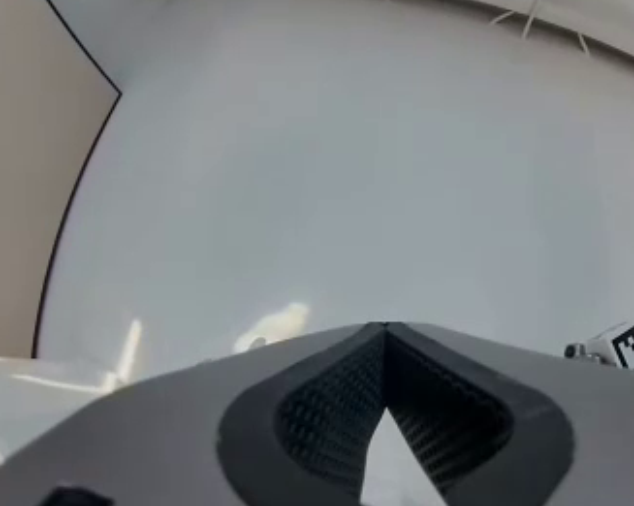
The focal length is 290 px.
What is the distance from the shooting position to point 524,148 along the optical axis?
0.86m

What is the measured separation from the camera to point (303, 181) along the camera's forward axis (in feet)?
3.12

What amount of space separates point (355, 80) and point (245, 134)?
0.49 meters

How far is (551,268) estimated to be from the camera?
75.8 centimetres

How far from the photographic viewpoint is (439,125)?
928 mm

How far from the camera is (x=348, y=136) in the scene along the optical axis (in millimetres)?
967

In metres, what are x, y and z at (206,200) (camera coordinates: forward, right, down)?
(0.987, -0.378, -0.165)

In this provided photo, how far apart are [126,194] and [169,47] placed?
2.733 ft

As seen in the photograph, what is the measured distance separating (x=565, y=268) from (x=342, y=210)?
75.9 cm

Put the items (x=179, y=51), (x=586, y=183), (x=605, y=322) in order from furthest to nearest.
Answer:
(x=179, y=51) > (x=586, y=183) > (x=605, y=322)

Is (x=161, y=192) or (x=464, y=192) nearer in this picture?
(x=464, y=192)

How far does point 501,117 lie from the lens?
897mm

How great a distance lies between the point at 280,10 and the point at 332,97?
2.392 ft

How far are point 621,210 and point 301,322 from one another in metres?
1.22

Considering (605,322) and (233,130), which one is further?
(233,130)

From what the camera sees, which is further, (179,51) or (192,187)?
(179,51)

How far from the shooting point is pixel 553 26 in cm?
93.1

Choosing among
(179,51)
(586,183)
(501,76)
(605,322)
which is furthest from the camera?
(179,51)

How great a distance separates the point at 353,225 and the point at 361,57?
0.77 m

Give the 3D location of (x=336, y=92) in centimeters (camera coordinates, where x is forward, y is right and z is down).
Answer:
(102.2, 5.7, -61.9)

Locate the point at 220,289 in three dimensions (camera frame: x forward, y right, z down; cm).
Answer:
(91.0, -29.1, 11.5)

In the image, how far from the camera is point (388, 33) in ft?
3.52

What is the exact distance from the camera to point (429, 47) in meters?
1.02
